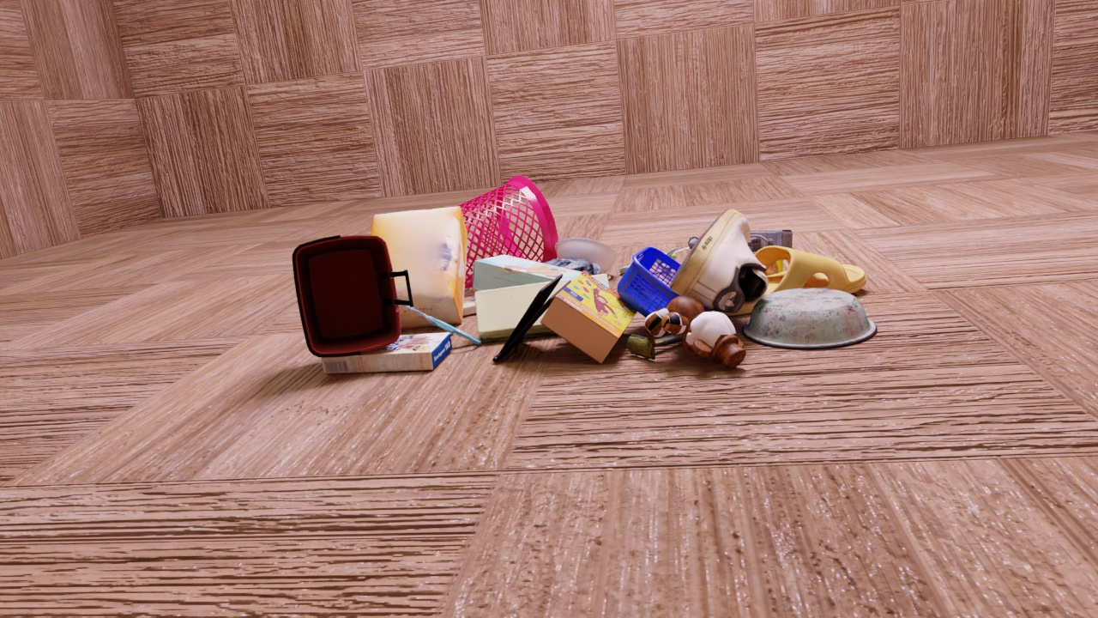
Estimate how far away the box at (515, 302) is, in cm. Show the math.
Edge pixels: (475, 301), (608, 283)
True size ≈ 18.4 cm
Apparent size = √((608 − 475)² + (301 − 283)²) = 134 px
Focal length ≈ 790 px
Depth = focal length × true size ÷ apparent size = 790 × 18.4 ÷ 134 = 108.5 cm
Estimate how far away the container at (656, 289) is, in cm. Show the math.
Edge pixels: (632, 257), (689, 329)
True size ≈ 11.9 cm
Apparent size = √((689 − 632)² + (329 − 257)²) = 92 px
Depth = focal length × true size ÷ apparent size = 790 × 11.9 ÷ 92 = 102.2 cm
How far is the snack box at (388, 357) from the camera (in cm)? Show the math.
Edge pixels: (321, 360), (451, 349)
True size ≈ 16.8 cm
Apparent size = √((451 − 321)² + (360 − 349)²) = 130 px
Depth = focal length × true size ÷ apparent size = 790 × 16.8 ÷ 130 = 102.1 cm
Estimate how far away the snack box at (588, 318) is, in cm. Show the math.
Edge pixels: (557, 292), (621, 337)
True size ≈ 9.7 cm
Apparent size = √((621 − 557)² + (337 − 292)²) = 78 px
Depth = focal length × true size ÷ apparent size = 790 × 9.7 ÷ 78 = 98.2 cm
